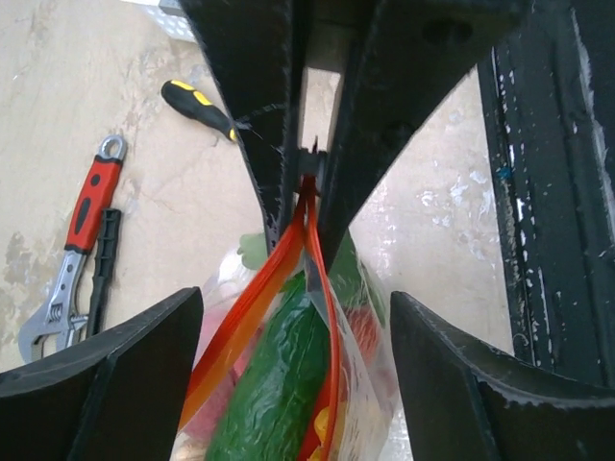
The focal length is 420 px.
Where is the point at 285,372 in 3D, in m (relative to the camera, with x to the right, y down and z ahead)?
(-0.010, 0.064, 0.188)

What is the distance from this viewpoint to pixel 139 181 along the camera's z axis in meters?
0.447

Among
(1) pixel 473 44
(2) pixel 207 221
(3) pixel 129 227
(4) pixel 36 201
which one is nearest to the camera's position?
(1) pixel 473 44

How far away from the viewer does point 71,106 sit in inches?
19.85

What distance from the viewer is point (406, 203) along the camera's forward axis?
355mm

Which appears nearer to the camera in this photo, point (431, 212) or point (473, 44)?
point (473, 44)

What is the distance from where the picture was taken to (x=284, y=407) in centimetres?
18.6

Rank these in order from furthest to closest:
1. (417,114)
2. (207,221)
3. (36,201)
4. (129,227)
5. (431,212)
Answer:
(36,201)
(129,227)
(207,221)
(431,212)
(417,114)

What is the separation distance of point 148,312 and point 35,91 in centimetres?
54.7

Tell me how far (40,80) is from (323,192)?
0.568 m

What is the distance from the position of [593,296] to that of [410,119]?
28.3cm

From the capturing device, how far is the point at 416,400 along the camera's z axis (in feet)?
0.346

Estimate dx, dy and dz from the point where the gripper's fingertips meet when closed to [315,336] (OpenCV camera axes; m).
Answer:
(0.008, 0.024, 0.043)

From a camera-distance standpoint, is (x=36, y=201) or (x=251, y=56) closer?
(x=251, y=56)

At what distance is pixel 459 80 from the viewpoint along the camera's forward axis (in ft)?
0.260

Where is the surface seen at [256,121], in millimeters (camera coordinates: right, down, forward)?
(-12, -26, 99)

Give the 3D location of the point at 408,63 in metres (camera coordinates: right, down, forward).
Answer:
(0.019, -0.031, 0.077)

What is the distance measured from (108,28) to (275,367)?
0.507 meters

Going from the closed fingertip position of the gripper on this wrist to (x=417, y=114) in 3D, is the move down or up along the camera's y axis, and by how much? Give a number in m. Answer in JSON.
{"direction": "up", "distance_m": 0.050}

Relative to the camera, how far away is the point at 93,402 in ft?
0.243

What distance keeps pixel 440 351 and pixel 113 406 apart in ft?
0.225

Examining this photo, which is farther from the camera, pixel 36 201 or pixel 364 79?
pixel 36 201

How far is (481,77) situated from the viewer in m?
0.358

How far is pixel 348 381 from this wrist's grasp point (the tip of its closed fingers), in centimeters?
3.9

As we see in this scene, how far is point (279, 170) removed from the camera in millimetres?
111

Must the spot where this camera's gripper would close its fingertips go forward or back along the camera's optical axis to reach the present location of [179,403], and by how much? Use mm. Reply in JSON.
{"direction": "back", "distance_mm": 28}

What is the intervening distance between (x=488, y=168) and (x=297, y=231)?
263 mm
